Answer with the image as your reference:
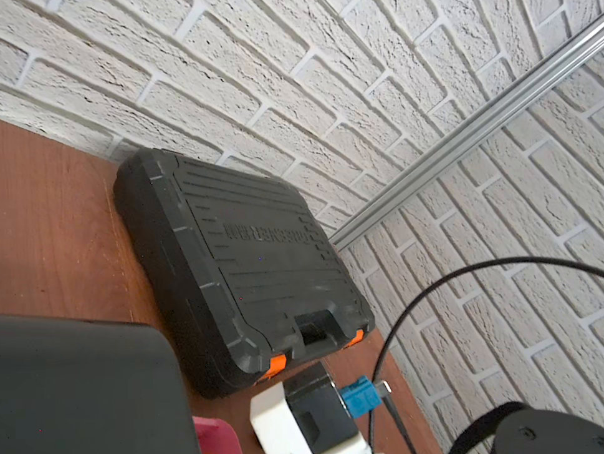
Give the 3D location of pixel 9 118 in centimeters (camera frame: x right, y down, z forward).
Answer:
(-34.7, -12.0, 44.8)

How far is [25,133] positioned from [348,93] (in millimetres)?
462

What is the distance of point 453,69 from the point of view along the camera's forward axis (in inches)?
29.35

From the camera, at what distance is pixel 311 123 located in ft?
2.272

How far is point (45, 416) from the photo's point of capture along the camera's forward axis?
124mm

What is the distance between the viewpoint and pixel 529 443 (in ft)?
0.684

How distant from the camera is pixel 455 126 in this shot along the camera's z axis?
2.868 ft

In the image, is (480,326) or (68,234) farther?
(480,326)

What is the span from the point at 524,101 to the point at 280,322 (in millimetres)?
639

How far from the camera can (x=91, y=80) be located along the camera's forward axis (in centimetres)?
46.8

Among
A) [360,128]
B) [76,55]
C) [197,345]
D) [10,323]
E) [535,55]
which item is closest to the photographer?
[10,323]

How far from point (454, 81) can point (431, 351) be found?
0.459 m

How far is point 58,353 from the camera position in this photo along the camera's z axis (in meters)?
0.139

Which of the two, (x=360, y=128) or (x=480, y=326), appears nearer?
(x=360, y=128)

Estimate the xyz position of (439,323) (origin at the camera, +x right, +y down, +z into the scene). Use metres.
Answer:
(0.251, 0.175, 0.861)

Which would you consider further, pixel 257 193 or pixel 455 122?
pixel 455 122

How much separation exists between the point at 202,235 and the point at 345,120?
374 mm

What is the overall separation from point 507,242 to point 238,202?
1.718ft

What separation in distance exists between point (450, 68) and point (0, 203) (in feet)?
2.222

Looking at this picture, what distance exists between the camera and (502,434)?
21.1cm

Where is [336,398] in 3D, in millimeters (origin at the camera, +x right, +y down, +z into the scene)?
(16, 86, 227)

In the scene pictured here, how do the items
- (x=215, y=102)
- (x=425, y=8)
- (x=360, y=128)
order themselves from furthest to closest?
1. (x=360, y=128)
2. (x=425, y=8)
3. (x=215, y=102)

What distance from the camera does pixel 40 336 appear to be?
0.137m
